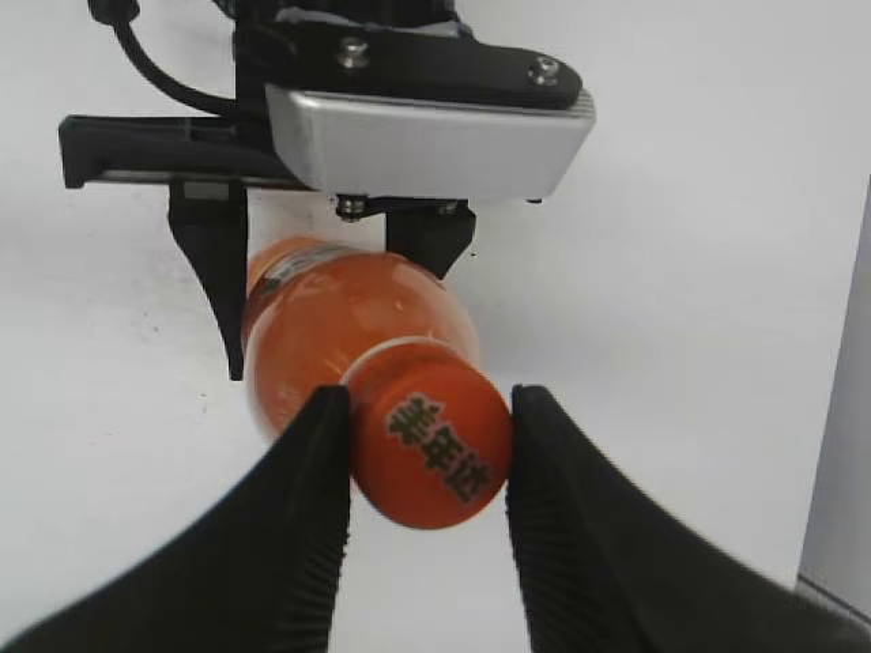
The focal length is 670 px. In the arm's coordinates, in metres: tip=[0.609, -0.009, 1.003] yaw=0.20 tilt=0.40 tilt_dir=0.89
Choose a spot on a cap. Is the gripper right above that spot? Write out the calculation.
Cap: pixel (433, 446)
Going straight down, the gripper lands at: (432, 441)
Gap right in the image ≈ -0.003 m
Gap up in the image ≈ 0.004 m
Image right, in the arm's axes = (cos(yaw), sin(yaw)) = (cos(0.20), sin(0.20)) = (0.980, 0.199)
Image up, in the arm's axes = (-sin(yaw), cos(yaw)) = (-0.199, 0.980)
Move = gap right · image right + gap up · image up = -0.003 · (0.980, 0.199) + 0.004 · (-0.199, 0.980) = (-0.004, 0.003) m
Target = tip + move = (0.609, -0.009) + (-0.004, 0.003) = (0.605, -0.006) m
Distance to move = √((-0.004)² + 0.003²) = 0.005 m
Lined up (within 0.02 m)? 0.005 < 0.02, so yes
